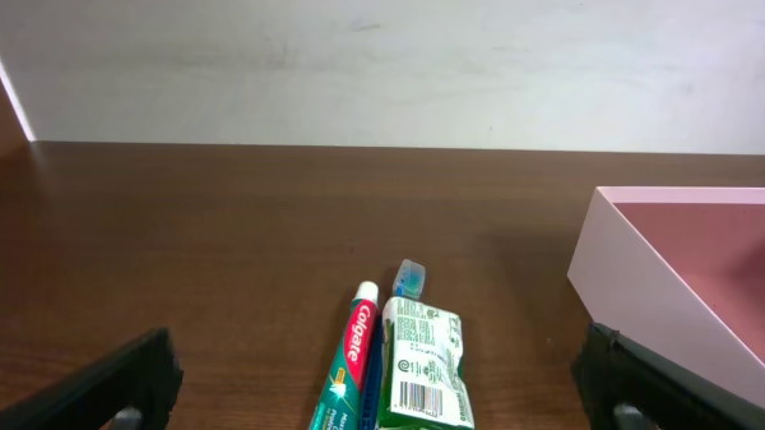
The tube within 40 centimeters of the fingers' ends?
yes
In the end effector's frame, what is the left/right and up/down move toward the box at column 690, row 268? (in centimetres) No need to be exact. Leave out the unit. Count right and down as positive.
[28, 15]
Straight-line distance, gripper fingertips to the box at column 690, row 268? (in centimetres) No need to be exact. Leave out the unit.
40
